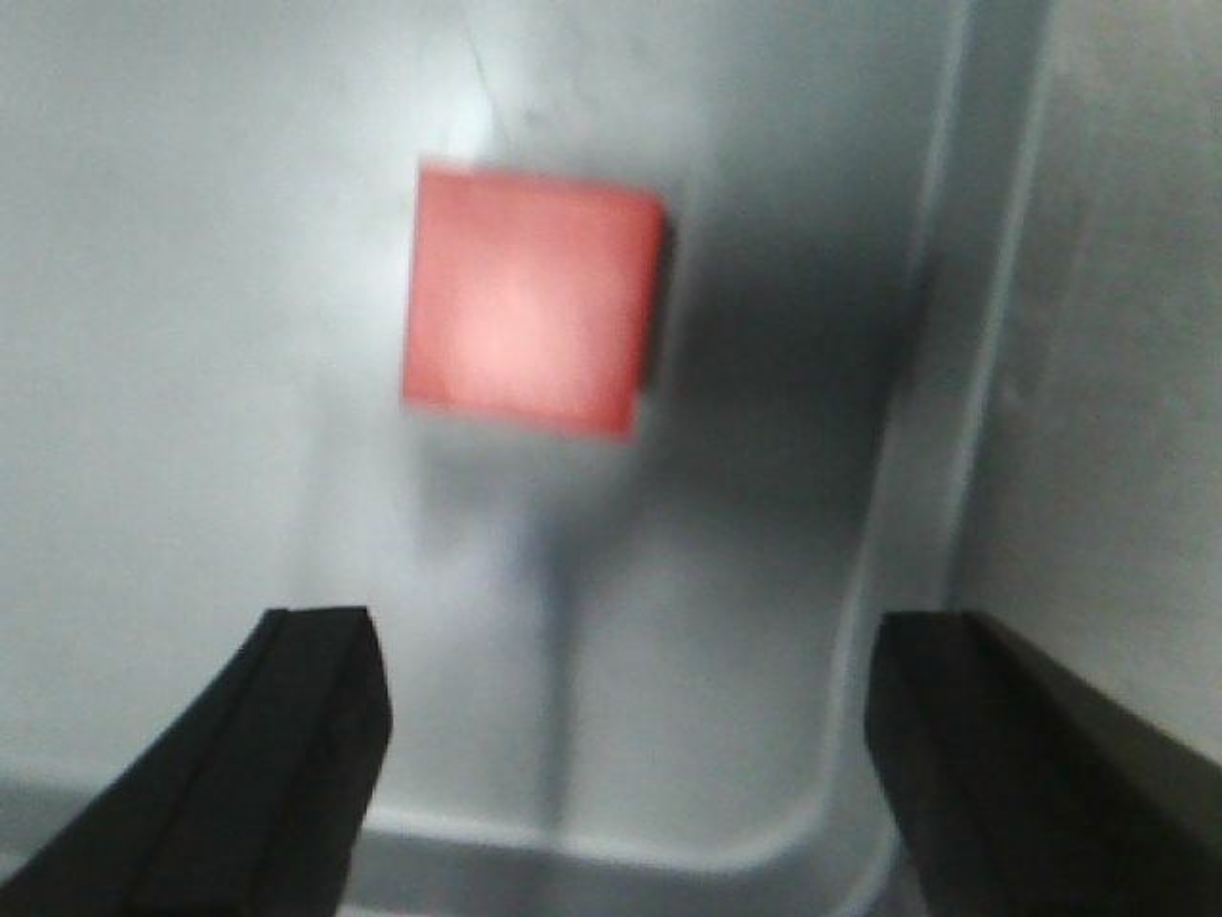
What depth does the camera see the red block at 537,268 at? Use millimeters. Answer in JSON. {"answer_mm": 138}
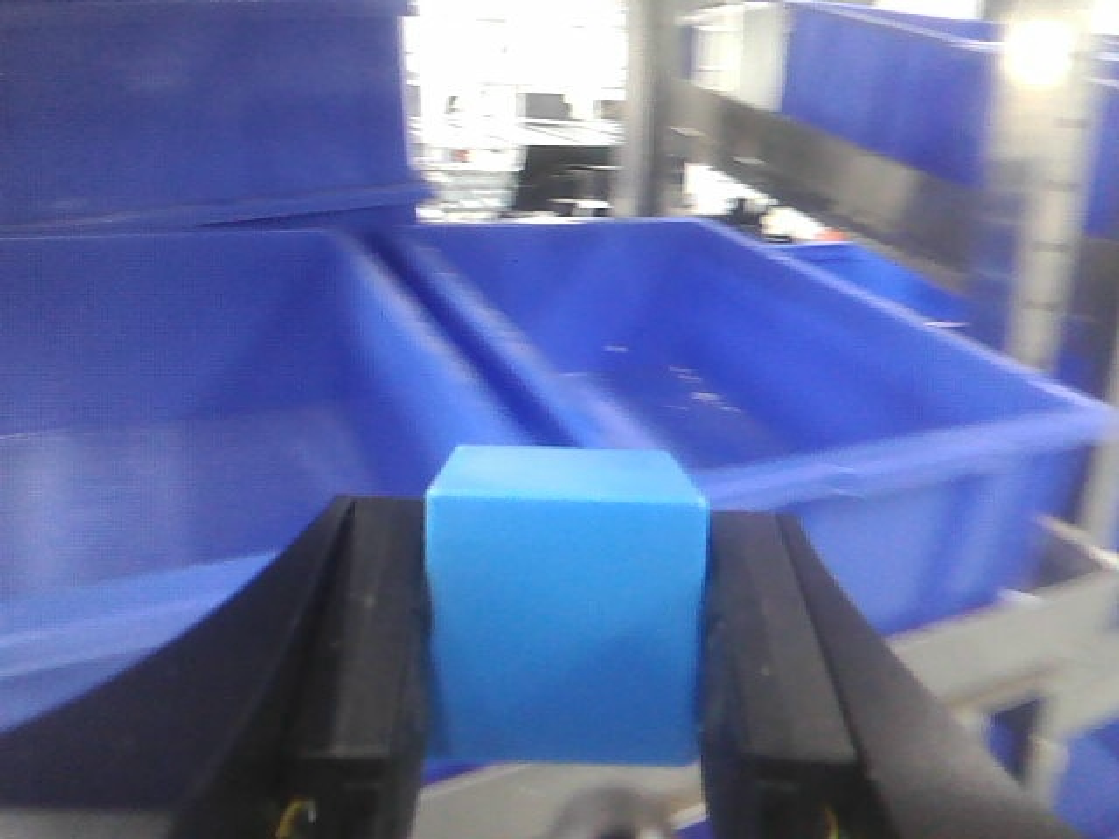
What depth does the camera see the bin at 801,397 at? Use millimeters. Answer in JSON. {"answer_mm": 738}
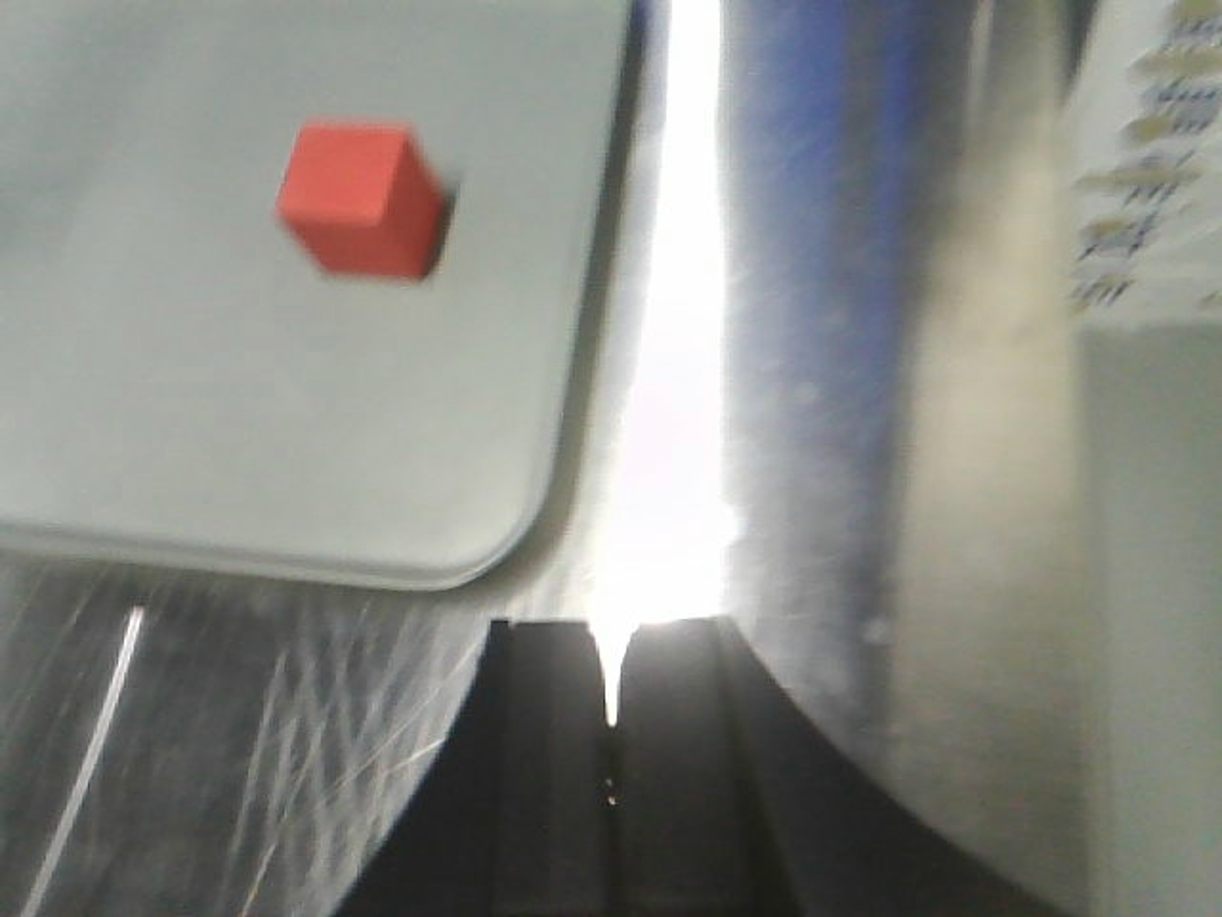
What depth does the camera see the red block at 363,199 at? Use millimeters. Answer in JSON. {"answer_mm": 276}
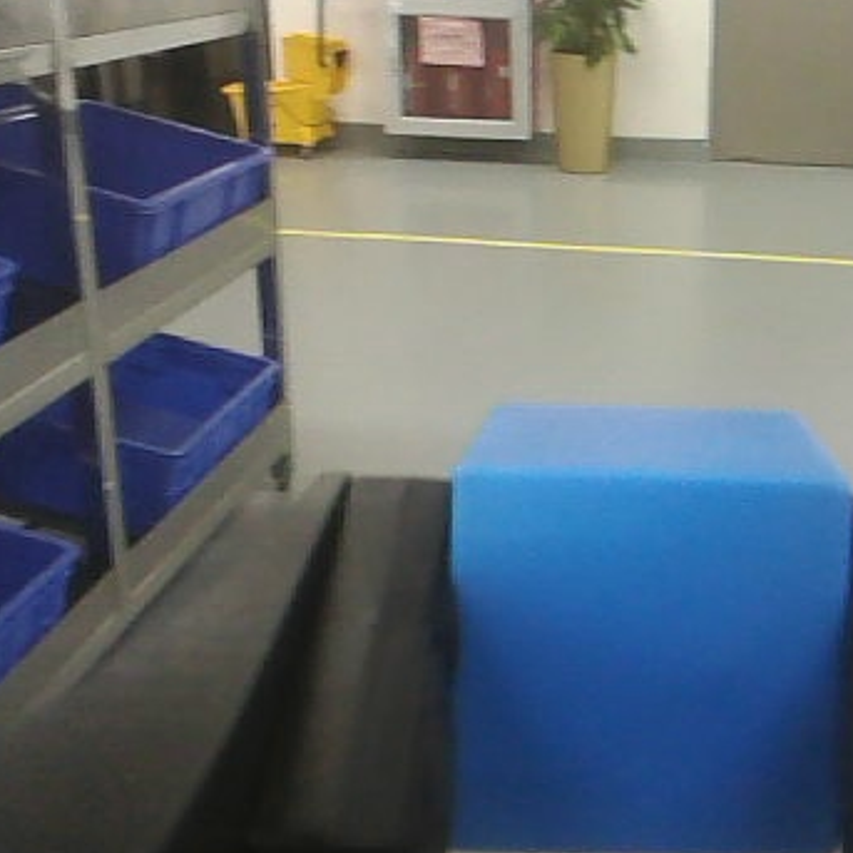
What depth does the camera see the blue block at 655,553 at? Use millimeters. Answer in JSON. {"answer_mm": 98}
